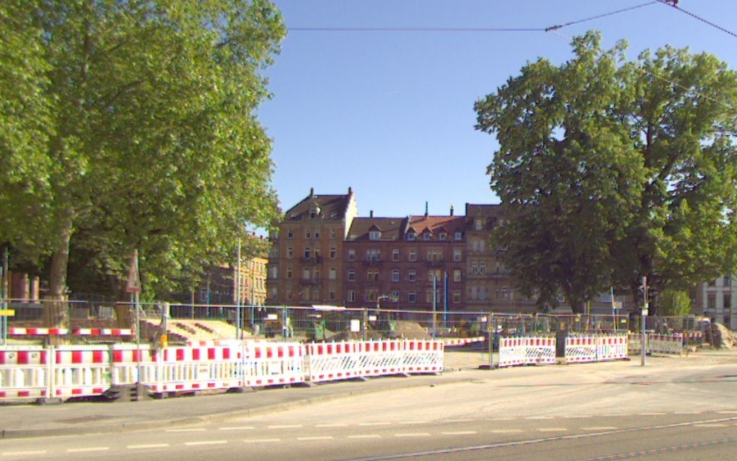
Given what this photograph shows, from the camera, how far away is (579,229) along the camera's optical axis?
2310 inches

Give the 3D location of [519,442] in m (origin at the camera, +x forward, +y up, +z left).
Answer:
(9.33, -2.43, -1.81)

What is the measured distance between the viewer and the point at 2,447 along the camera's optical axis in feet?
30.8

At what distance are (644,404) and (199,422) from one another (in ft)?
24.7

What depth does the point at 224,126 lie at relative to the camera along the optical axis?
32.2m

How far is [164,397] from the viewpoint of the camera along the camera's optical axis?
15650 mm

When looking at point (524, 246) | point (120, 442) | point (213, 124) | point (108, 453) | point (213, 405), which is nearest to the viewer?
point (108, 453)

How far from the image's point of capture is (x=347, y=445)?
375 inches

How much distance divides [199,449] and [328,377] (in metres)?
12.5

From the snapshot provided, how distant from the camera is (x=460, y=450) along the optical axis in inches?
339

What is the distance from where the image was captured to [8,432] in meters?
11.0

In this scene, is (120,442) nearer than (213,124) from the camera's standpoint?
Yes

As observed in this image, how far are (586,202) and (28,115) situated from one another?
1386 inches

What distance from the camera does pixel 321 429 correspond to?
10.9 m

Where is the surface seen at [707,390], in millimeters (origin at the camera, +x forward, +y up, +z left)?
(16707, -3294, -7387)

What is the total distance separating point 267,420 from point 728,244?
48439 mm

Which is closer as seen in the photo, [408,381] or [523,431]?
[523,431]

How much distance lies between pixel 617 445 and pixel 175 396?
9288 mm

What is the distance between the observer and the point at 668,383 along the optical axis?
18.9 meters

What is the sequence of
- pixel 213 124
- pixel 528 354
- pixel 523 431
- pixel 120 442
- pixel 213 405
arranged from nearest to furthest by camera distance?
1. pixel 120 442
2. pixel 523 431
3. pixel 213 405
4. pixel 213 124
5. pixel 528 354

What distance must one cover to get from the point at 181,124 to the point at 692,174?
38806 mm

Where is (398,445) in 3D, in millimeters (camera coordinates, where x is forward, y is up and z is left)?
(9061, -2355, -349)

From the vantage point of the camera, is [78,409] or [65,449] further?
[78,409]
